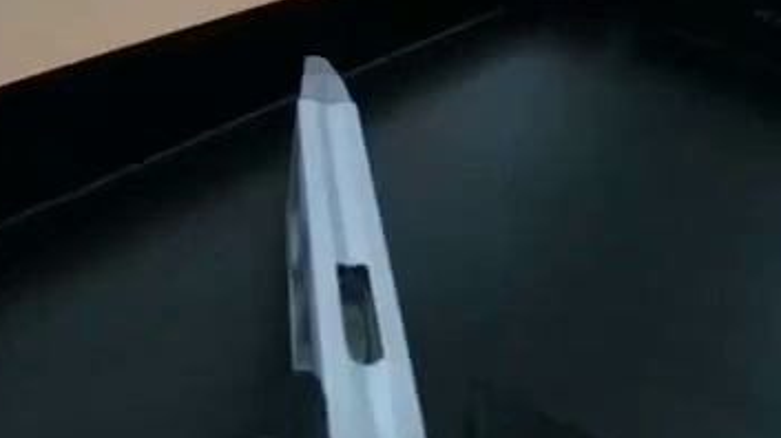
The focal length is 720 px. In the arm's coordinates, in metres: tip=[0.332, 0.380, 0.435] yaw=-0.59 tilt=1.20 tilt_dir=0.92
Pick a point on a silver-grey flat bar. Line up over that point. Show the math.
Silver-grey flat bar: at (339, 301)
Going straight down, the gripper lands at: (391, 409)
Error right in the picture ≈ -0.009 m
Error up in the picture ≈ 0.018 m
Picture right, in the arm's axes = (cos(yaw), sin(yaw)) = (cos(-0.59), sin(-0.59)) = (0.831, -0.556)
Picture up, in the arm's axes = (-sin(yaw), cos(yaw)) = (0.556, 0.831)
Move = error right × picture right + error up × picture up = -0.009 × (0.831, -0.556) + 0.018 × (0.556, 0.831) = (0.003, 0.020) m
Target = tip + move = (0.332, 0.380) + (0.003, 0.020) = (0.335, 0.400) m
Length of the move = √(0.003² + 0.020²) = 0.02022 m
Lined up before the move (within 0.02 m)? 0.02022 ≥ 0.02, so no
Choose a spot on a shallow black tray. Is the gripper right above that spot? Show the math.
Shallow black tray: at (764, 213)
Going straight down, the gripper lands at: (391, 409)
Error right in the picture ≈ 0.142 m
Error up in the picture ≈ 0.124 m
Picture right, in the arm's axes = (cos(yaw), sin(yaw)) = (cos(-0.59), sin(-0.59)) = (0.831, -0.556)
Picture up, in the arm's axes = (-sin(yaw), cos(yaw)) = (0.556, 0.831)
Move = error right × picture right + error up × picture up = 0.142 × (0.831, -0.556) + 0.124 × (0.556, 0.831) = (0.187, 0.024) m
Target = tip + move = (0.332, 0.380) + (0.187, 0.024) = (0.519, 0.404) m
Length of the move = √(0.187² + 0.024²) = 0.189 m
Lined up (within 0.02 m)? 0.189 ≥ 0.02, so no
